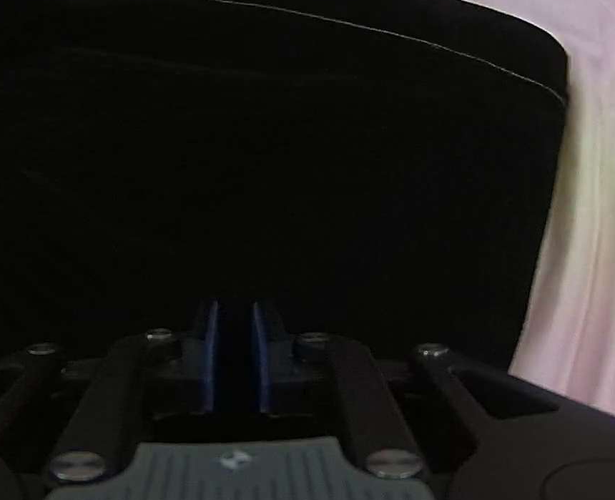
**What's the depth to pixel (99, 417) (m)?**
0.068 m

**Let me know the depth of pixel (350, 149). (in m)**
0.194 m

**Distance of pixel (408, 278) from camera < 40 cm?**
yes

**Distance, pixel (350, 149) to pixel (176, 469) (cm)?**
15.4 cm

